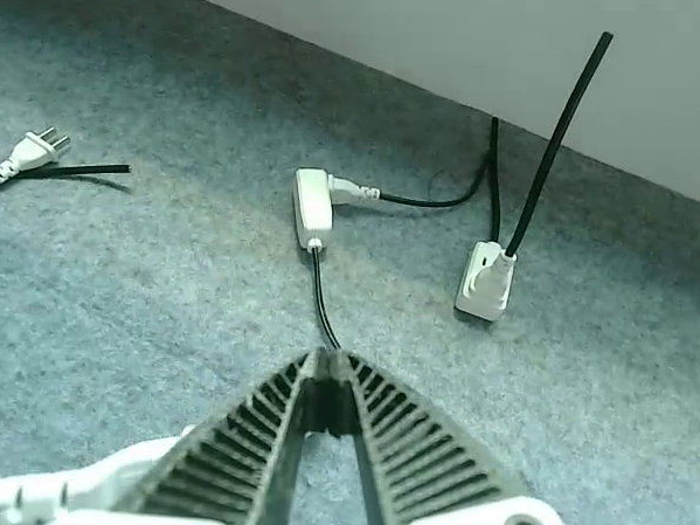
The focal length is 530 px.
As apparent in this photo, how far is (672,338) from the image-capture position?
1.194 ft

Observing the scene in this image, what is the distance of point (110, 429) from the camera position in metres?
0.291

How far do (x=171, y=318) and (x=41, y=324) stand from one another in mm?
72

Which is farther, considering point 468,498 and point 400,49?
point 400,49

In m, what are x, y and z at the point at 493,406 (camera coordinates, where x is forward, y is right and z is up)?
(0.322, 0.088, -0.088)

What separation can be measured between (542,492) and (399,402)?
241mm

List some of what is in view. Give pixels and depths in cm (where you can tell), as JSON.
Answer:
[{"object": "black cord", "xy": [320, 303]}, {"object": "filled socket", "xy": [313, 204], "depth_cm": 35.8}]

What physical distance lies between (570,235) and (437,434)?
0.354 metres

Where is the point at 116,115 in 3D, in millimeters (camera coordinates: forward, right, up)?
(422, -183, 116)

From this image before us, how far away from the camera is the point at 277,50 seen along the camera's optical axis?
1.599 ft

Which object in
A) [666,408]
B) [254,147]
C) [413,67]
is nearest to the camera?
[666,408]

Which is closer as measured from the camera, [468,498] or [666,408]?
[468,498]

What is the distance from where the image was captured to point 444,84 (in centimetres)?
45.0

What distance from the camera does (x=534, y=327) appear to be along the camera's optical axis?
0.356 meters

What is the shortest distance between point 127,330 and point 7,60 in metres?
0.284

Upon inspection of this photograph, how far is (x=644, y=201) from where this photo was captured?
436 mm

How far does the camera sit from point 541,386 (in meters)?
0.333

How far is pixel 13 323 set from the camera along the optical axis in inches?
12.52
